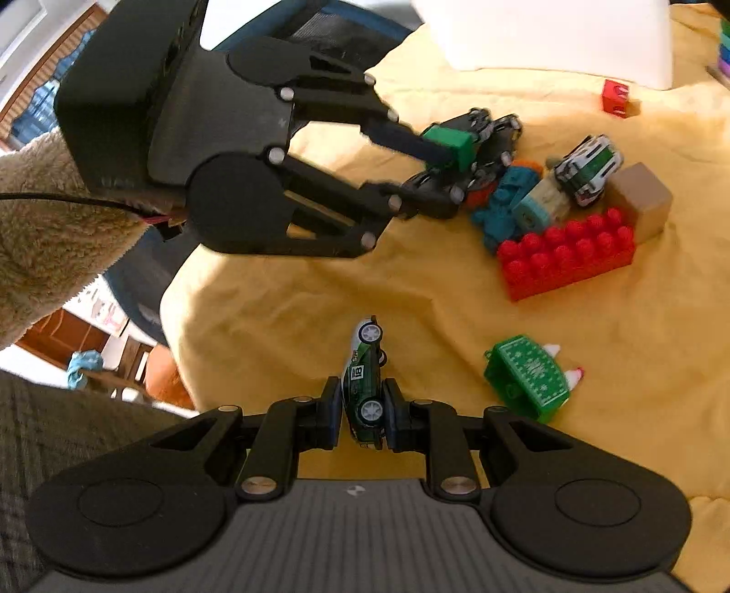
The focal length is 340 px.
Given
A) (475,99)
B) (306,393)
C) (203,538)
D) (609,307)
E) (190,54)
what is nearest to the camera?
(203,538)

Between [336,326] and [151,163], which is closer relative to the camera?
[151,163]

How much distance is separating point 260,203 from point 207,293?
216 millimetres

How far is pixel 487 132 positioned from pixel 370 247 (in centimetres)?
13.4

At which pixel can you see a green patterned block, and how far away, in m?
(529, 378), 0.121 m

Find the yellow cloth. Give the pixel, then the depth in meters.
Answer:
(319, 283), 0.235 meters

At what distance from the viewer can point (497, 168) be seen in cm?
19.0

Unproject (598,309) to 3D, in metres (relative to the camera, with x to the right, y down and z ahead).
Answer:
(0.115, 0.002, 0.137)

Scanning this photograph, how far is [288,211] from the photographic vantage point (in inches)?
5.55

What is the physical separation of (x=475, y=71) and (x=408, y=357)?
0.303 m

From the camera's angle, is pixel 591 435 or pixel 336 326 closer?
pixel 591 435

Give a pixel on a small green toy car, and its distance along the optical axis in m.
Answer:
(362, 378), 0.128 m

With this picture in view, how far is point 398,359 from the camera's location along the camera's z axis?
179 millimetres

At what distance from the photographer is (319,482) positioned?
0.191 ft

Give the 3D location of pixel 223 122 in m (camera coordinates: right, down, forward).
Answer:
(-0.062, -0.082, 0.126)

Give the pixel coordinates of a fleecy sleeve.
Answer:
(46, 227)

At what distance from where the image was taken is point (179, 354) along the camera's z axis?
30.1 centimetres

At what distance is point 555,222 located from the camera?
0.153 meters

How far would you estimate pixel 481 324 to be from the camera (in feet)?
0.547

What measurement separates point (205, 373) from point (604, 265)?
29.2 cm

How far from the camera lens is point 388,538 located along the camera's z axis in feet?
0.145
